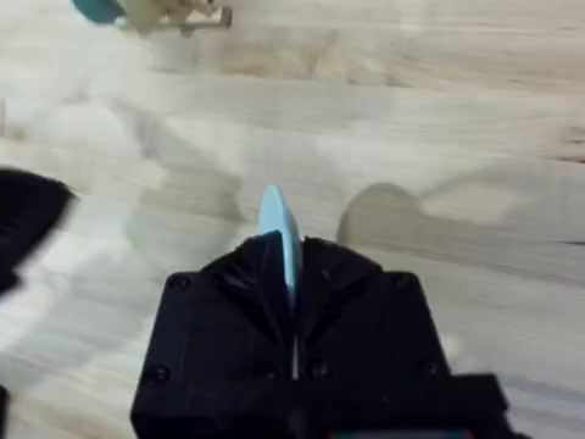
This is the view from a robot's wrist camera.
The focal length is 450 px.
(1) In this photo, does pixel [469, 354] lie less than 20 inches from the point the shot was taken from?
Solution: yes
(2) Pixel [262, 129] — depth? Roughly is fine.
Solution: about 16 inches
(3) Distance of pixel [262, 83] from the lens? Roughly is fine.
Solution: about 16 inches
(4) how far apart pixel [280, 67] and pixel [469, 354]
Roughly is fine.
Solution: about 11 inches
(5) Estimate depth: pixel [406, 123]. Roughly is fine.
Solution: about 14 inches
